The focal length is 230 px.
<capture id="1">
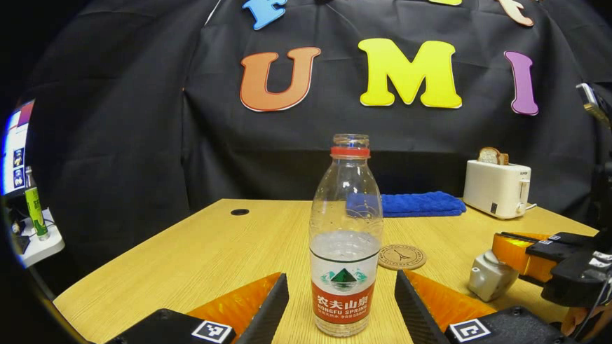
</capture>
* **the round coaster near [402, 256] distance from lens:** 0.310 m
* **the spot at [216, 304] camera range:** 0.097 m
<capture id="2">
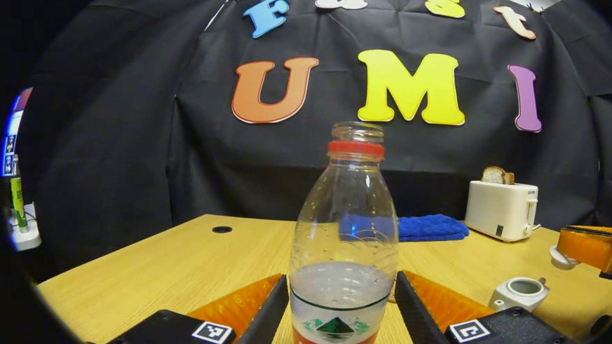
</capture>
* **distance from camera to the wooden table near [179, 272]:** 0.278 m
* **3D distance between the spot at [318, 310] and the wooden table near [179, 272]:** 0.291 m
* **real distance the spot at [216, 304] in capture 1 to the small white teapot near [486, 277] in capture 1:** 0.269 m
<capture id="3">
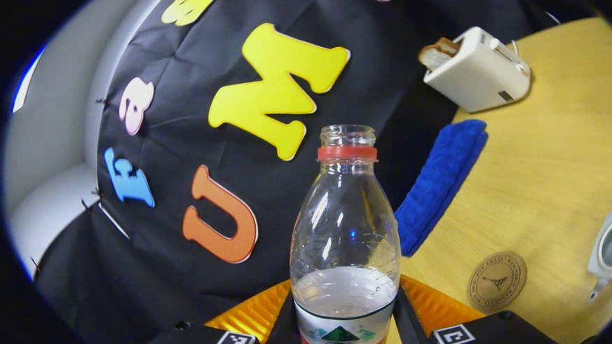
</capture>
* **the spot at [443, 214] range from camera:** 0.399 m
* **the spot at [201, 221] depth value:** 0.645 m
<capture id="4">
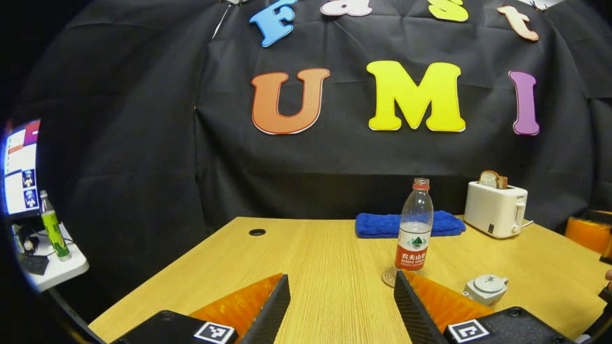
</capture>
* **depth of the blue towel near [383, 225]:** 0.598 m
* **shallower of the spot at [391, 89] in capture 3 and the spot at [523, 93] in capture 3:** the spot at [523, 93] in capture 3
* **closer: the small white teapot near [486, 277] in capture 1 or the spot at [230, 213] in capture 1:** the small white teapot near [486, 277] in capture 1
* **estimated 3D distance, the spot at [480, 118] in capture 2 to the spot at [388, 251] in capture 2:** 0.682 m
